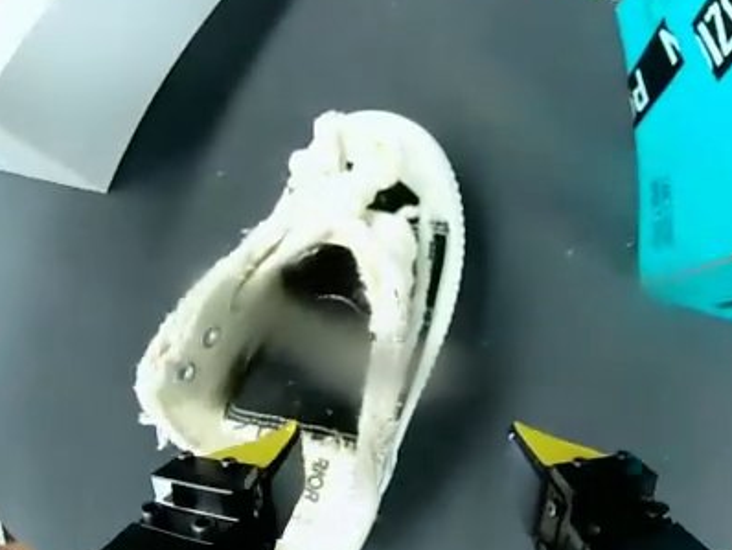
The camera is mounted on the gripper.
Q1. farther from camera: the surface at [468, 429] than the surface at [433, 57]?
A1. No.

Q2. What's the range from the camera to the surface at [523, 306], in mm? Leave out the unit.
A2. 210

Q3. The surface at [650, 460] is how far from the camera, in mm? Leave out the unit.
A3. 180

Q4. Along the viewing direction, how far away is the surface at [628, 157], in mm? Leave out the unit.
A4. 221

